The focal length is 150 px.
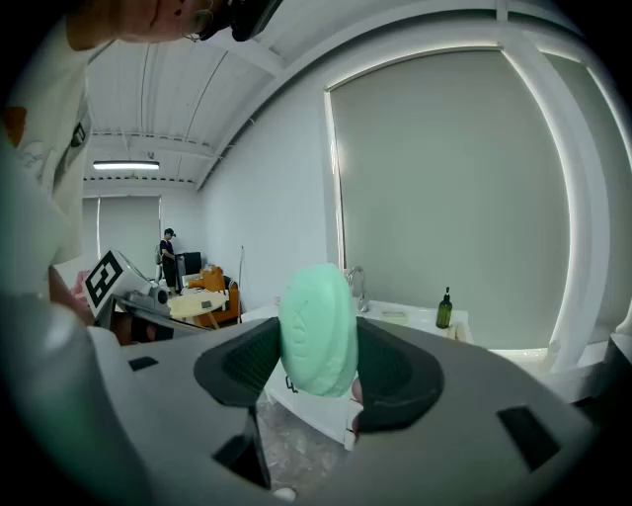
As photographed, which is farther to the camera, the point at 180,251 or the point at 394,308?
the point at 180,251

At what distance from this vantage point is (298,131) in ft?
3.358

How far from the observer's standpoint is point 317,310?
0.080 meters

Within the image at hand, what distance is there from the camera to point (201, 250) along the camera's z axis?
334.0 cm

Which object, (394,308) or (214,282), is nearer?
(394,308)

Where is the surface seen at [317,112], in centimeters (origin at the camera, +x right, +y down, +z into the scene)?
(1.5, -104.1, 89.1)

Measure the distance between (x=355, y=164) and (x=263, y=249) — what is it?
110.5cm

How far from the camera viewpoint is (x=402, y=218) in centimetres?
82.0

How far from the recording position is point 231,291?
1.863 meters

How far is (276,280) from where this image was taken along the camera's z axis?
4.328 ft

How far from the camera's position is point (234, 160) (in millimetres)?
1832

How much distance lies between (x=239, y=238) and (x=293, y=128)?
138.0 centimetres

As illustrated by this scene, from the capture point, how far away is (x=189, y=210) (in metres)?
3.160

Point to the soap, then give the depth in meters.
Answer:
(318, 331), 0.076 meters

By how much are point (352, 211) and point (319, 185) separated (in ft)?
0.967

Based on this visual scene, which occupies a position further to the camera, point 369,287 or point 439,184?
point 369,287

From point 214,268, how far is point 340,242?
2407mm

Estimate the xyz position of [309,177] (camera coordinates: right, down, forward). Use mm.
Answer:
(-42, -510, 988)
